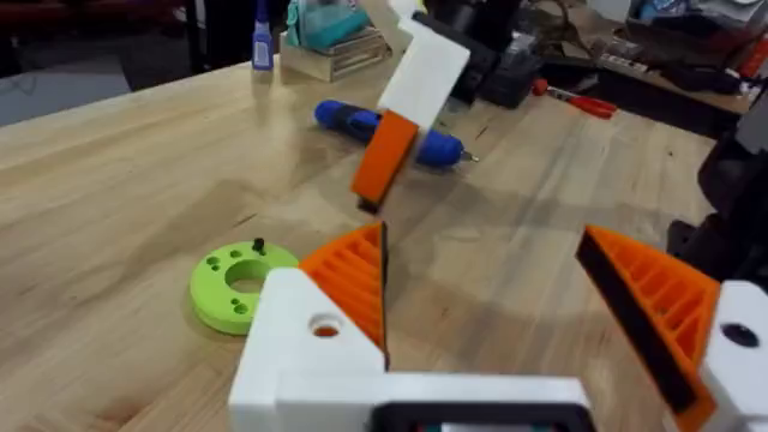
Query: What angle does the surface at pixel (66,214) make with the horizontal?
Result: 0°
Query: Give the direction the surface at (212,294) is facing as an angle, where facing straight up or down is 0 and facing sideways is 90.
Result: 3°
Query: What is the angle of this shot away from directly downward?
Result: 54°
